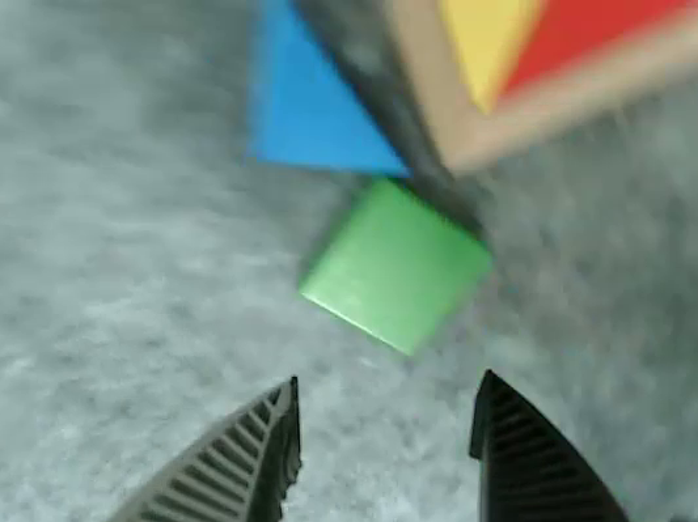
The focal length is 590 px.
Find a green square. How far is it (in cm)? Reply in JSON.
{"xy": [400, 264], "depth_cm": 15.6}
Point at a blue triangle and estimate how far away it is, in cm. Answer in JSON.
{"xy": [312, 123], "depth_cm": 13.2}
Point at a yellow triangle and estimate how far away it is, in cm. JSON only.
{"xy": [490, 29], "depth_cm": 12.6}
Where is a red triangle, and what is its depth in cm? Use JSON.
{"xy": [576, 26], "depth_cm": 12.6}
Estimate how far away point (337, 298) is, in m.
0.159
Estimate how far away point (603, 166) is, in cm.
15.0
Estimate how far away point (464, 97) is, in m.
0.134
